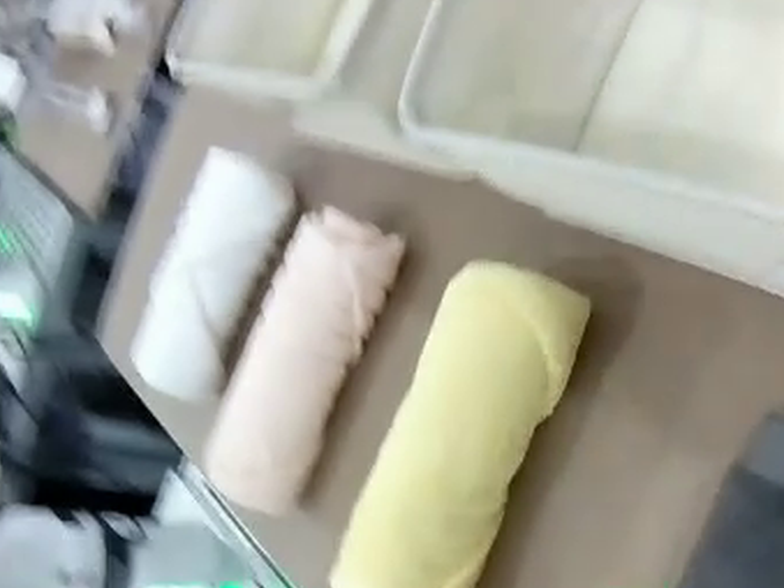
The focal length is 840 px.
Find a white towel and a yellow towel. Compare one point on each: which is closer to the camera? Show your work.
White towel: pixel (241, 204), depth ≈ 66.0 cm
Yellow towel: pixel (503, 339), depth ≈ 41.5 cm
Comparison: 41.5 < 66.0
Answer: yellow towel
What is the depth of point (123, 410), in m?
1.98
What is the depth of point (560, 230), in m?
0.47
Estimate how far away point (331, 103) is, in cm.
47.1
